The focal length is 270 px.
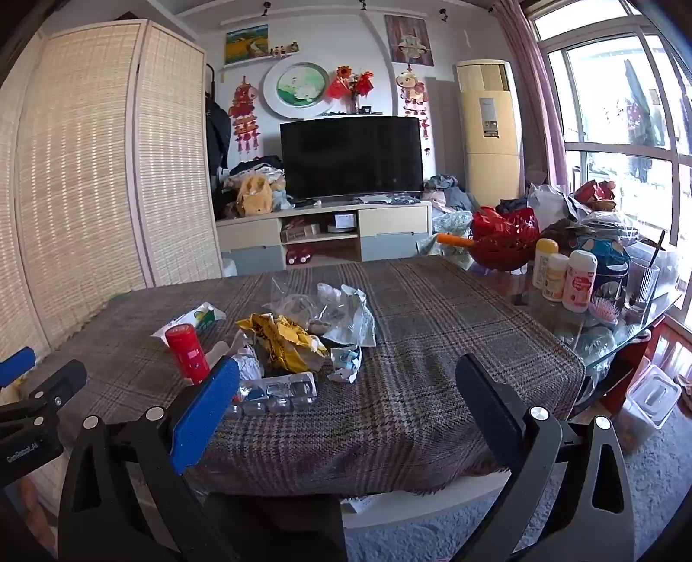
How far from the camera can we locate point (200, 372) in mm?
239

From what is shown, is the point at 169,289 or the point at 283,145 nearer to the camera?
the point at 169,289

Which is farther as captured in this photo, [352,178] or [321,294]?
[352,178]

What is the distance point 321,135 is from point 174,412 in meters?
2.047

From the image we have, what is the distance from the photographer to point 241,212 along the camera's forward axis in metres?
1.583

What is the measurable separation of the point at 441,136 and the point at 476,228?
1792 millimetres

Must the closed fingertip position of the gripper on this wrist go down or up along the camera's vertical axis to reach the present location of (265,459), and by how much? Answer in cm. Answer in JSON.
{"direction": "down", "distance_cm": 12.1}

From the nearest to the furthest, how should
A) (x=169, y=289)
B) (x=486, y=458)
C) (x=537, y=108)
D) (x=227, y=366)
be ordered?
1. (x=227, y=366)
2. (x=486, y=458)
3. (x=169, y=289)
4. (x=537, y=108)

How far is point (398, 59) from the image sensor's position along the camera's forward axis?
1.638 meters

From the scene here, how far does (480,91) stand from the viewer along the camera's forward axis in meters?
1.391

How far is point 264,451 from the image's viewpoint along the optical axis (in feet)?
0.644

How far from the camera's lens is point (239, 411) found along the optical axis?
23.8 cm

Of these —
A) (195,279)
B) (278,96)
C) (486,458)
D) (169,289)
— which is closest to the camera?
(486,458)

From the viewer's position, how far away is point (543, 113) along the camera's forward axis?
1209 mm

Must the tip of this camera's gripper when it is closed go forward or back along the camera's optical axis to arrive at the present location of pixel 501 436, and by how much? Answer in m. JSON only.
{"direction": "back", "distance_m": 0.066}

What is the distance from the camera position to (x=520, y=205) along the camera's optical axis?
141.6 cm

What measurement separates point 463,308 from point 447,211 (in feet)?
4.958

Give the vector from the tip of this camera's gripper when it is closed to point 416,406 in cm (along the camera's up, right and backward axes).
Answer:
(-8.2, 6.8, -10.5)

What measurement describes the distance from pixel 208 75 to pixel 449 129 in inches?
84.84

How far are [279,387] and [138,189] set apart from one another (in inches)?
34.14

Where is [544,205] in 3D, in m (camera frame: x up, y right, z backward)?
(0.235, 0.594, -0.607)

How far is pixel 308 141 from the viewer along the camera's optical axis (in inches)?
69.35

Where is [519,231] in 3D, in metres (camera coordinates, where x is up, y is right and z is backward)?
(0.119, 0.387, -0.493)

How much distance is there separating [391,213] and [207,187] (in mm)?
1075

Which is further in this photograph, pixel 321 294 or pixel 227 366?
pixel 321 294

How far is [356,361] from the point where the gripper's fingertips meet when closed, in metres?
0.143

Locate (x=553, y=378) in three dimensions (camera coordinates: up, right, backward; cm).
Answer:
(-10.7, 23.8, -22.1)
